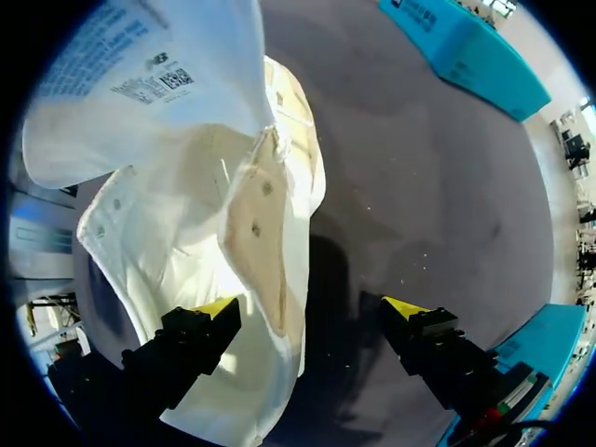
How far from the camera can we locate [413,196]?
16.1 cm

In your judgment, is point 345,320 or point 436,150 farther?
point 436,150

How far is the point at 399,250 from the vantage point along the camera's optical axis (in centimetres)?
15.5

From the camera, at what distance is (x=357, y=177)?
0.529 feet

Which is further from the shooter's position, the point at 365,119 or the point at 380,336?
the point at 365,119

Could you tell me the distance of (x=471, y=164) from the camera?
0.557 feet

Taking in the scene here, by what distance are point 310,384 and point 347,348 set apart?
0.05 meters

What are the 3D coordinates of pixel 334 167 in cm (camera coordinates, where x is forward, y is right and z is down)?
(16.1, 2.0, -5.3)

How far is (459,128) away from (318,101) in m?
0.19

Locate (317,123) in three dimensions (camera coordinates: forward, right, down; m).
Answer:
(0.167, 0.006, -0.100)

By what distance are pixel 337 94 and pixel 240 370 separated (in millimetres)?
291

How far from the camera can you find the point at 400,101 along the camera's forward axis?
0.577ft

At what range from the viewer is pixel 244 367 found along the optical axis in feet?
0.45

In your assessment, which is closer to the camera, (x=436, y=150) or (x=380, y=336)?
(x=380, y=336)

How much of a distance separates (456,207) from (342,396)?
0.22 metres

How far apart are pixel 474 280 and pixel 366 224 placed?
0.14m

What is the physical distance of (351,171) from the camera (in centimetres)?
16.2

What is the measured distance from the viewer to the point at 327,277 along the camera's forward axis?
0.495 feet

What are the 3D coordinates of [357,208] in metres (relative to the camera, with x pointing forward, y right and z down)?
(0.158, 0.038, -0.017)

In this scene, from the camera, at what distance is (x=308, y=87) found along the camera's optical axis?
6.82 inches

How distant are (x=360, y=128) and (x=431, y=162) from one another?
0.08 metres
